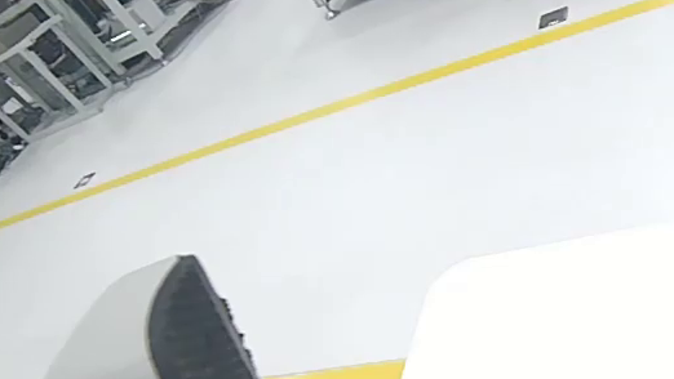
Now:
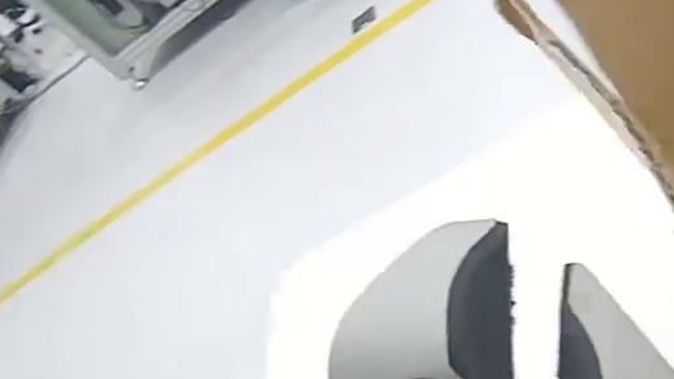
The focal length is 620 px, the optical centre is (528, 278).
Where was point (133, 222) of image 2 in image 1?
[289, 140]
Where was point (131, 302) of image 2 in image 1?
[266, 213]
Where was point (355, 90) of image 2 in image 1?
[526, 84]
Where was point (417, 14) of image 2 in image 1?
[608, 28]
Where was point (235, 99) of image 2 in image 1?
[412, 56]
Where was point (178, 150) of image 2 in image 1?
[347, 87]
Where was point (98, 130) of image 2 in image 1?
[282, 45]
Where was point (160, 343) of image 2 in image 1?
[281, 260]
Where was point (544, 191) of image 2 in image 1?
out of view
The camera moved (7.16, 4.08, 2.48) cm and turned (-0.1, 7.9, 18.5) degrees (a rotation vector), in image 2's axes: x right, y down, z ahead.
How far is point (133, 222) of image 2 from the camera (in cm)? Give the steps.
In image 1: (289, 140)
Lens distortion: too large to triangulate
Estimated depth ≈ 234.3 cm
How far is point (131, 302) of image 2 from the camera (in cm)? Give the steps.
In image 1: (266, 213)
Lens distortion: too large to triangulate
Estimated depth ≈ 203.7 cm
